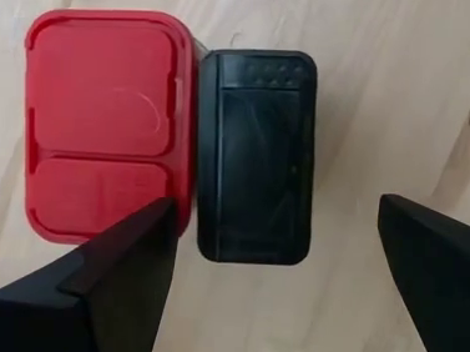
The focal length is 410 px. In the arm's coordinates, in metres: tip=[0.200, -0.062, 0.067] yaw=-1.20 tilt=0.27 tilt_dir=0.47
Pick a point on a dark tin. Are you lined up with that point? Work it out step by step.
Dark tin: at (257, 155)
Going straight down, the gripper lands at: (274, 216)
Offset right in the picture ≈ -0.005 m
Offset up in the picture ≈ 0.017 m
Picture right, in the arm's axes = (cos(yaw), sin(yaw)) = (cos(-1.20), sin(-1.20)) = (0.362, -0.932)
Picture up, in the arm's axes = (-sin(yaw), cos(yaw)) = (0.932, 0.362)
Move = offset right × picture right + offset up × picture up = -0.005 × (0.362, -0.932) + 0.017 × (0.932, 0.362) = (0.014, 0.011) m
New position = tip + move = (0.200, -0.062) + (0.014, 0.011) = (0.214, -0.051) m
Length of the move = √(0.014² + 0.011²) = 0.018 m
Lined up (within 0.02 m)? 0.018 < 0.02, so yes
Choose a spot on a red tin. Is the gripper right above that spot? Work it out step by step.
Red tin: at (106, 124)
Going straight down, the gripper lands at: (274, 216)
Offset right in the picture ≈ -0.044 m
Offset up in the picture ≈ 0.026 m
Picture right, in the arm's axes = (cos(yaw), sin(yaw)) = (cos(-1.20), sin(-1.20)) = (0.362, -0.932)
Picture up, in the arm's axes = (-sin(yaw), cos(yaw)) = (0.932, 0.362)
Move = offset right × picture right + offset up × picture up = -0.044 × (0.362, -0.932) + 0.026 × (0.932, 0.362) = (0.008, 0.050) m
New position = tip + move = (0.200, -0.062) + (0.008, 0.050) = (0.208, -0.012) m
Length of the move = √(0.008² + 0.050²) = 0.051 m
Lined up (within 0.02 m)? 0.051 ≥ 0.02, so no
